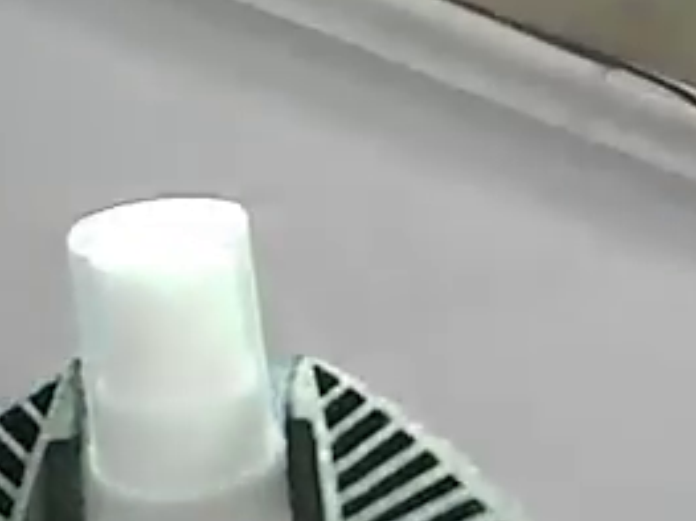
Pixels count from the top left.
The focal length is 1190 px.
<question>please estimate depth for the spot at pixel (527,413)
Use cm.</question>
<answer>That's 55.1 cm.</answer>
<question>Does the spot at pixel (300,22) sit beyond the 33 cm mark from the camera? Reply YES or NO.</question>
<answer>YES.</answer>
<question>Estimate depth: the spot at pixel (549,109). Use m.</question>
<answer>Maybe 0.468 m.</answer>
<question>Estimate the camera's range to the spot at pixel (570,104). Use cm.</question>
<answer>Around 46.6 cm.</answer>
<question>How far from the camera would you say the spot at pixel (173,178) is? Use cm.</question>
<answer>About 49.3 cm.</answer>
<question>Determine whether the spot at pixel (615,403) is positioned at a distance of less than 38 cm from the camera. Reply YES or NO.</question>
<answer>NO.</answer>
